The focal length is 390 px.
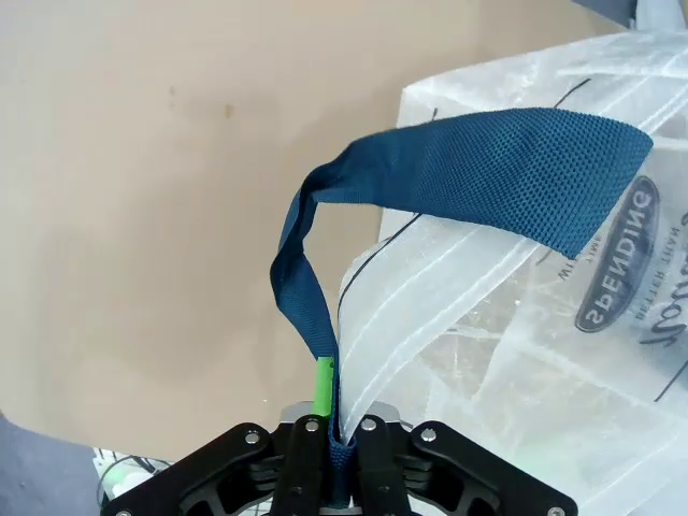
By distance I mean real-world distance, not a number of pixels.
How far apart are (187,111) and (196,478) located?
24.0cm

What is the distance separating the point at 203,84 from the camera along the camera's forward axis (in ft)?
0.762

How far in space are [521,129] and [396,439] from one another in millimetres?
83

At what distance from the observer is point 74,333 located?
27.1cm

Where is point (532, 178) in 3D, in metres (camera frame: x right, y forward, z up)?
(0.041, 0.080, 0.023)

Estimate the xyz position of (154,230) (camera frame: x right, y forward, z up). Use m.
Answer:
(-0.144, 0.257, 0.035)

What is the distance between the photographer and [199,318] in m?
0.284

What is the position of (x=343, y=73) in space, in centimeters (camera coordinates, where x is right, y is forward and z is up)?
(-0.6, 24.9, 14.5)

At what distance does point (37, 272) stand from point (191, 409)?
181mm

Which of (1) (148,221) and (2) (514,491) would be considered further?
(1) (148,221)

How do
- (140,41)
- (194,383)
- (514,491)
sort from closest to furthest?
1. (514,491)
2. (140,41)
3. (194,383)

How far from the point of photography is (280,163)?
261 mm

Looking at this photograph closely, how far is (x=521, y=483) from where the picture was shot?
74mm

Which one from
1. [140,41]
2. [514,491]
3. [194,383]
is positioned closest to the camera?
[514,491]

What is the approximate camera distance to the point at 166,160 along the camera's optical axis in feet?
0.800

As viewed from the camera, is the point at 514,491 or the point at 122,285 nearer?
the point at 514,491

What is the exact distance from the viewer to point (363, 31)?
242mm

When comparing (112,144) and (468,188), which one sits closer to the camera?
(468,188)

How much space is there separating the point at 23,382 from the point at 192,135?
0.297 metres

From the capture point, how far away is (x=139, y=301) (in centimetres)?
27.1

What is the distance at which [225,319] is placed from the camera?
0.949 ft

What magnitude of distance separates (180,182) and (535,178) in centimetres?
24.1

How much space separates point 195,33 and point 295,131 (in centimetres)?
10.5
